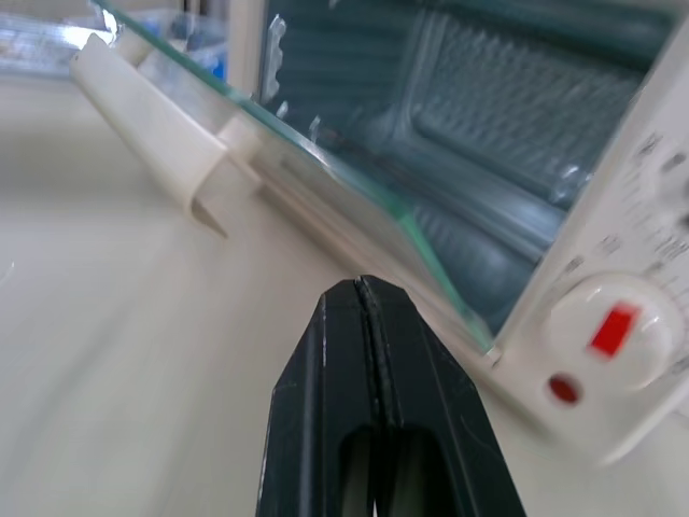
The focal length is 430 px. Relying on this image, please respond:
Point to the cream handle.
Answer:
(151, 119)

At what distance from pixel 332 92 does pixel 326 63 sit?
0.087 ft

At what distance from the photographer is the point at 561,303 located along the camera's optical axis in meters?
0.18

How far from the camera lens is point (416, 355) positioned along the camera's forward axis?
0.07 meters

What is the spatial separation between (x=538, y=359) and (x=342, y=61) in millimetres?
289

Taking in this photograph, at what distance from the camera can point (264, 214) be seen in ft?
1.12

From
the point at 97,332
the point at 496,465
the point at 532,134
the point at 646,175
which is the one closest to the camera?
the point at 496,465

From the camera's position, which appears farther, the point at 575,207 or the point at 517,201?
the point at 517,201

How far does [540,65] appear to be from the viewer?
336mm

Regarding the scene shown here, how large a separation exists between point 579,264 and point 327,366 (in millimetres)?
149

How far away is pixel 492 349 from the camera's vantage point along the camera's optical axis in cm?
20.9

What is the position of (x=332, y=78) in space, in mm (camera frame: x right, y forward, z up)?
(-6, 367, 156)

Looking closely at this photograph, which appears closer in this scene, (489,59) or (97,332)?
(97,332)

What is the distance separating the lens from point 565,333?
18.1 centimetres

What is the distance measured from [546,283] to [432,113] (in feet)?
0.96

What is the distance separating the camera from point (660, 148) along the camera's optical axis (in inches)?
5.67

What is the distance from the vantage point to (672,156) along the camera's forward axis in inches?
5.58

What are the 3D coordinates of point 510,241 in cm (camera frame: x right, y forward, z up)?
(14.8, 36.4, 1.4)
